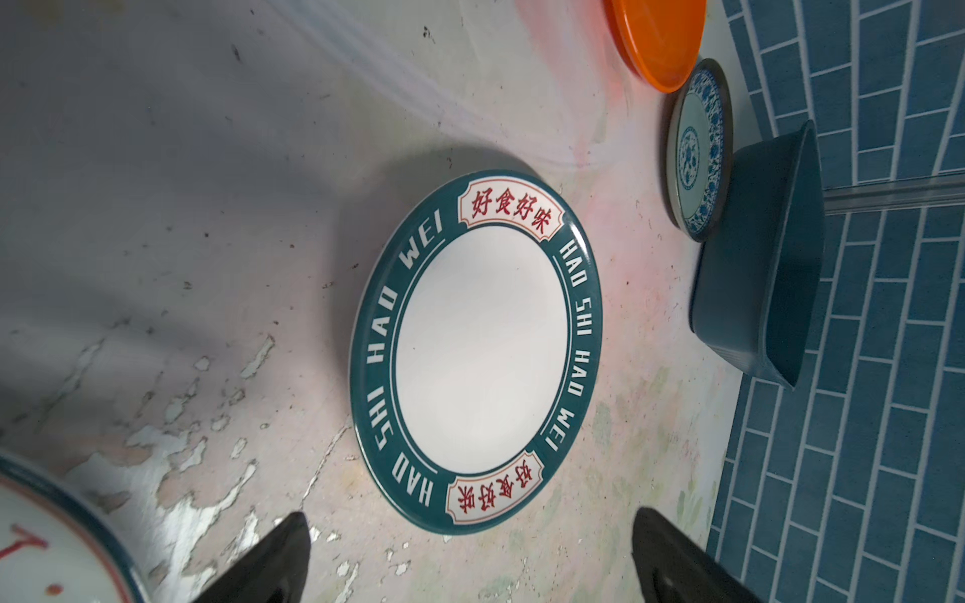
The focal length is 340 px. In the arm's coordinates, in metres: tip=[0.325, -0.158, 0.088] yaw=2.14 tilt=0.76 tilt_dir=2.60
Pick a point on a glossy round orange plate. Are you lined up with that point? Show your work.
Glossy round orange plate: at (658, 26)
Spot straight below the gripper: (371, 444)
Error right in the image ~ 0.245 m
Error up in the image ~ 0.241 m
Image right, in the arm's axes = (cos(yaw), sin(yaw)) = (cos(2.14), sin(2.14)) = (-0.539, 0.842)
Image up, in the arm's axes = (-sin(yaw), cos(yaw)) = (-0.842, -0.539)
Move = error right * image right + error up * image up = 0.245 * (-0.539, 0.842) + 0.241 * (-0.842, -0.539) = (-0.335, 0.076) m
Target = tip + move = (0.325, -0.158) + (-0.335, 0.076) = (-0.010, -0.082) m
Distance to move = sqrt((-0.335)**2 + 0.076**2) = 0.344 m
Lined up (within 0.02 m)? 0.344 >= 0.02, so no
